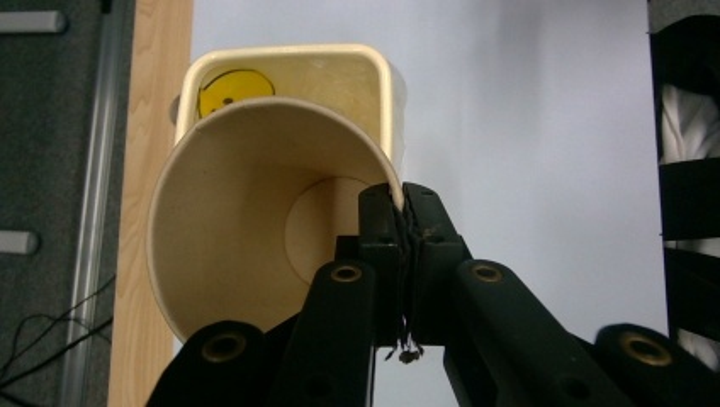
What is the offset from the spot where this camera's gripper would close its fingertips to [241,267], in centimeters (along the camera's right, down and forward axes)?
(-6.2, 2.1, 5.0)

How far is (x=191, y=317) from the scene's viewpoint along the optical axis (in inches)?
4.59

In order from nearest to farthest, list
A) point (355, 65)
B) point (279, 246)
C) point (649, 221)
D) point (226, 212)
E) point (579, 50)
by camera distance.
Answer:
1. point (226, 212)
2. point (279, 246)
3. point (355, 65)
4. point (649, 221)
5. point (579, 50)

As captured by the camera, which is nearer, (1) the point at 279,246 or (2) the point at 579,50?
(1) the point at 279,246

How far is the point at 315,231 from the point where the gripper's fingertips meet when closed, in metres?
0.087

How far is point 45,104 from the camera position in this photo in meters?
1.299

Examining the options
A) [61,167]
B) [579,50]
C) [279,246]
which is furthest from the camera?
[61,167]

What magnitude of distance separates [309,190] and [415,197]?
0.323ft

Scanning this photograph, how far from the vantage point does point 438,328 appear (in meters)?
0.084

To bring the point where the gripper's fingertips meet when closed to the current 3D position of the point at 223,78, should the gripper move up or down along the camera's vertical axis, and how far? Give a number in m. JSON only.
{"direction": "up", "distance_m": 0.107}

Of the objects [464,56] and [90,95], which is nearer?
[464,56]

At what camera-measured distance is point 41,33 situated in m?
1.313

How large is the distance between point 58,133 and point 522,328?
1.650 m

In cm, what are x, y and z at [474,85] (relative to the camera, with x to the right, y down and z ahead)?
(12.1, -12.5, 38.9)

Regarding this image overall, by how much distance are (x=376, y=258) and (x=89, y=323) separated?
1455 mm

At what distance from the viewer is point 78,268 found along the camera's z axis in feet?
3.959

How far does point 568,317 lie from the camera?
1.155ft

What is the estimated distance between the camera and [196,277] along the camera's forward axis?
5.10 inches

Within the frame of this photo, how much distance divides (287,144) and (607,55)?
378 mm

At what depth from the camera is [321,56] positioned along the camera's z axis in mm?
266

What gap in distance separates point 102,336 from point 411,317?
4.674ft

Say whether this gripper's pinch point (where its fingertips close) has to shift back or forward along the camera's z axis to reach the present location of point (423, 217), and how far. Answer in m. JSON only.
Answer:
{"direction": "back", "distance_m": 0.022}

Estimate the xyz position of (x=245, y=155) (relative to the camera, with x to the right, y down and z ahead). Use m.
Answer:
(-0.045, -0.019, 0.145)

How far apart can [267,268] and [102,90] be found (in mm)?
1441

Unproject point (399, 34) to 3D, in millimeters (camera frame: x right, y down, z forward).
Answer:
(44, -188, 408)

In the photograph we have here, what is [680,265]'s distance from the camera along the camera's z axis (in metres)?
0.349

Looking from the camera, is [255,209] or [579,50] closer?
[255,209]
